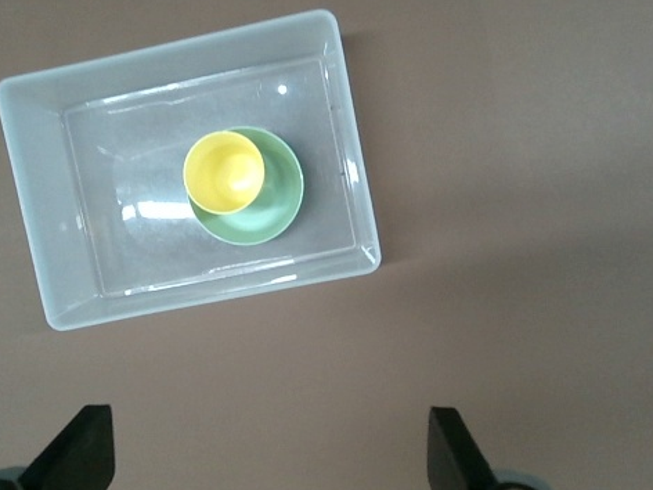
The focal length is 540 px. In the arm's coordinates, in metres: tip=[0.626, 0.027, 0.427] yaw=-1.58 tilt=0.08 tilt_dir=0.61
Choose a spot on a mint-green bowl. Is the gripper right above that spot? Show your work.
Mint-green bowl: pixel (270, 213)
Spot straight below the gripper: (313, 283)
Gap right in the picture ~ -0.041 m
Gap up in the picture ~ 0.076 m
Picture right, in the arm's axes = (cos(yaw), sin(yaw)) = (cos(-1.58), sin(-1.58)) = (-0.009, -1.000)
Picture up, in the arm's axes = (-sin(yaw), cos(yaw)) = (1.000, -0.009)
Move = gap right * picture right + gap up * picture up = -0.041 * (-0.009, -1.000) + 0.076 * (1.000, -0.009) = (0.076, 0.040) m
Goal = tip + move = (0.626, 0.027) + (0.076, 0.040) = (0.702, 0.067) m
Distance to move = sqrt(0.076**2 + 0.040**2) = 0.086 m
Lined up (within 0.02 m)? 0.086 >= 0.02, so no
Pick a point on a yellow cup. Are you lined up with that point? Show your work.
Yellow cup: pixel (224, 162)
Spot straight below the gripper: (313, 283)
Gap right in the picture ~ -0.081 m
Gap up in the picture ~ 0.125 m
Picture right, in the arm's axes = (cos(yaw), sin(yaw)) = (cos(-1.58), sin(-1.58)) = (-0.009, -1.000)
Picture up, in the arm's axes = (-sin(yaw), cos(yaw)) = (1.000, -0.009)
Move = gap right * picture right + gap up * picture up = -0.081 * (-0.009, -1.000) + 0.125 * (1.000, -0.009) = (0.126, 0.080) m
Goal = tip + move = (0.626, 0.027) + (0.126, 0.080) = (0.752, 0.107) m
Distance to move = sqrt(0.126**2 + 0.080**2) = 0.149 m
Lined up (within 0.02 m)? 0.149 >= 0.02, so no
